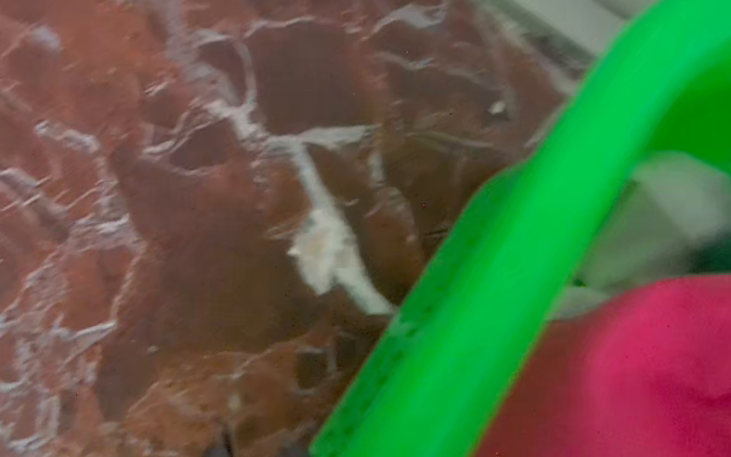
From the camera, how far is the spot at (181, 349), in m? Roughly 0.188 meters.
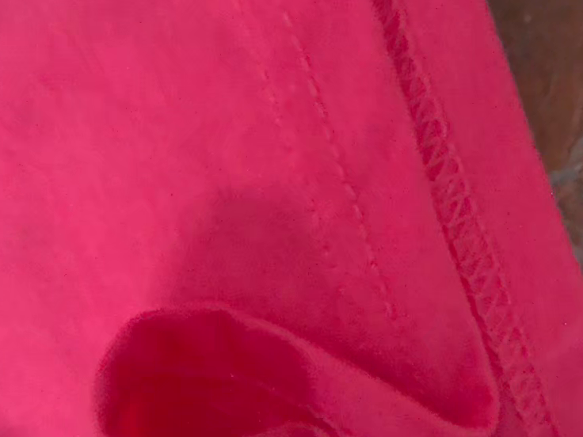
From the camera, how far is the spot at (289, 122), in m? Roughly 0.085 meters.
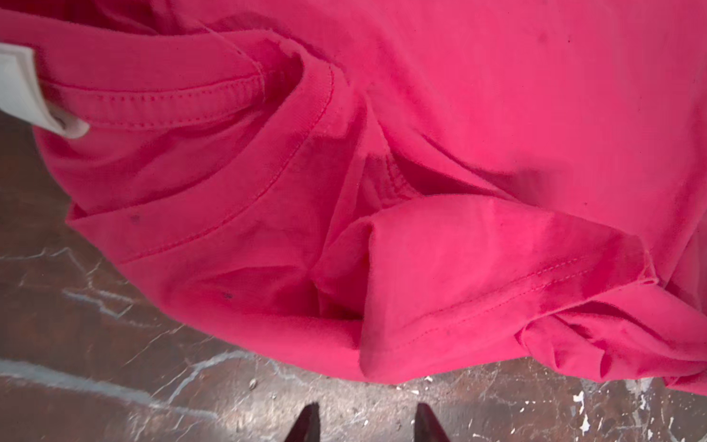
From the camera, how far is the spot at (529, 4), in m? Roughly 0.189 meters.
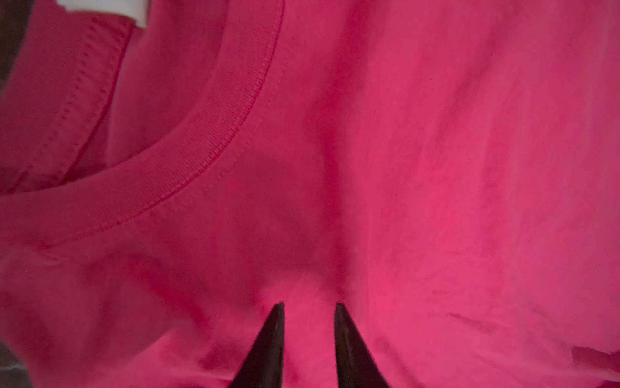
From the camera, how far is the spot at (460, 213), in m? Roughly 0.126 meters.
